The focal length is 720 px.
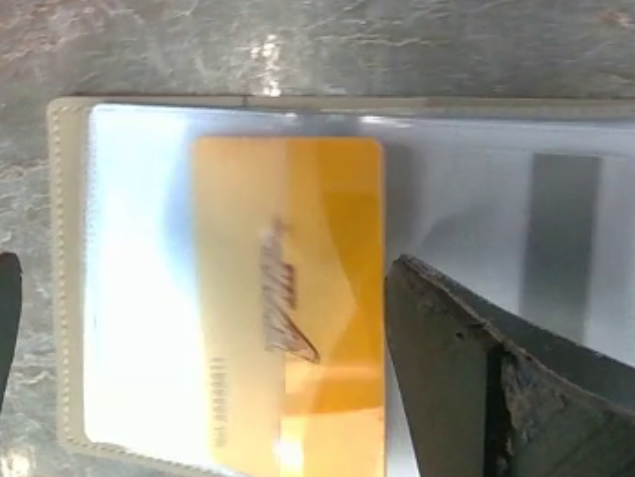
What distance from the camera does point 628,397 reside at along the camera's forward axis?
84mm

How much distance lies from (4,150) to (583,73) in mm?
155

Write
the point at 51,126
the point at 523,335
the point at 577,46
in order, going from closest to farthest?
the point at 523,335 < the point at 577,46 < the point at 51,126

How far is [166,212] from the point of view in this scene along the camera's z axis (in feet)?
0.602

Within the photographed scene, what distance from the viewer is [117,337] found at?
0.651 feet

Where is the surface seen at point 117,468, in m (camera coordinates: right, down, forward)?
(-0.060, 0.069, 0.213)

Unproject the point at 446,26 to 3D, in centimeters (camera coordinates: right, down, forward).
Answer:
(2.9, -4.8, 16.5)

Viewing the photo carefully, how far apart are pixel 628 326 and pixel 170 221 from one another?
10.9 centimetres

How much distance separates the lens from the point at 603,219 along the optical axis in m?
0.166

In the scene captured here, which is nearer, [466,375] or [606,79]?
[466,375]

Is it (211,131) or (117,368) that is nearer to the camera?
(211,131)

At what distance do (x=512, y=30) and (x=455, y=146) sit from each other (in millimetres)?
28

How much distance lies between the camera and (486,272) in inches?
6.85

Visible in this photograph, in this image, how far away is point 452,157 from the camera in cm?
17.0

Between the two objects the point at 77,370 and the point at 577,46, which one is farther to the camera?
the point at 77,370

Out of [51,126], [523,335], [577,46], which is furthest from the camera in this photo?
[51,126]

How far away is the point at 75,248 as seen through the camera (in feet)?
0.657

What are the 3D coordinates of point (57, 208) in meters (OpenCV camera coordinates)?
(-0.076, -0.009, 0.200)

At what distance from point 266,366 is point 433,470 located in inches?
2.27

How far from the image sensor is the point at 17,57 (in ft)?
0.634

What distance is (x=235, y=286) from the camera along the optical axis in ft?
0.573

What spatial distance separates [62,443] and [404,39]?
15.6 centimetres

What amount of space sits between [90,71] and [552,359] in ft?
0.470
